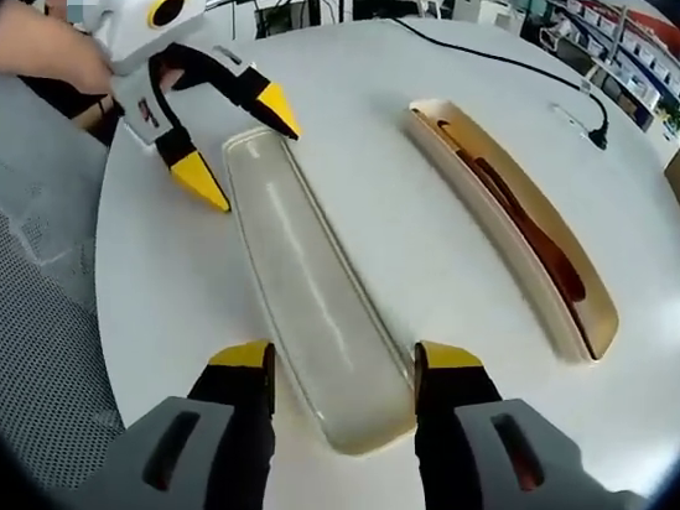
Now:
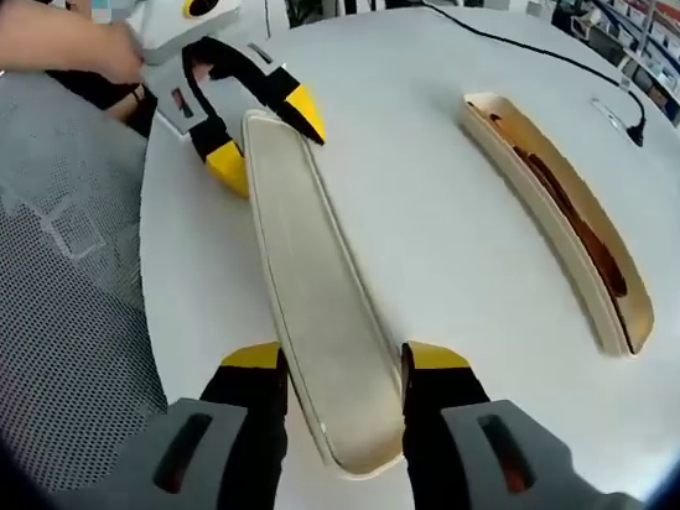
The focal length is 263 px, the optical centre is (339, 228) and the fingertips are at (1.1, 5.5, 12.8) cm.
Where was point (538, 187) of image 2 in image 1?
[483, 191]
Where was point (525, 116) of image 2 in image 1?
[474, 122]
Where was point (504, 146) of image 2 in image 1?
[448, 151]
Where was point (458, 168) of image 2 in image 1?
[400, 174]
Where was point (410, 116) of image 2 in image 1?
[354, 124]
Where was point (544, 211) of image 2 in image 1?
[490, 215]
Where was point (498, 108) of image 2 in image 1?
[446, 114]
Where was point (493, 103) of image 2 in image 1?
[441, 109]
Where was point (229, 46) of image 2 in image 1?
[196, 50]
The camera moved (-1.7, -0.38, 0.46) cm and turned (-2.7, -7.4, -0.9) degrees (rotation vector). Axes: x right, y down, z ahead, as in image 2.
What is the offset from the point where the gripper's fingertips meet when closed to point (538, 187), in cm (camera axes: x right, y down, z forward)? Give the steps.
Same point in image 1: (483, 191)
Lens distortion: too large to triangulate
Depth by eye ≈ 13.5 cm
Right of the camera ≈ 13.1 cm
Down from the camera ≈ -2.7 cm
Offset = (right, down, depth) − fingertips = (13.1, -2.7, 13.5) − (1.1, 5.5, 12.8) = (12.0, -8.2, 0.7) cm
Would closing now pinch that exact spot? no
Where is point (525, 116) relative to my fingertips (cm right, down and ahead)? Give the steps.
Same point in image 1: (474, 122)
Lens distortion: too large to triangulate
Depth by eye ≈ 16.5 cm
Right of the camera ≈ 15.7 cm
Down from the camera ≈ -9.4 cm
Offset = (right, down, depth) − fingertips = (15.7, -9.4, 16.5) − (1.1, 5.5, 12.8) = (14.6, -14.9, 3.7) cm
Would closing now pinch that exact spot? no
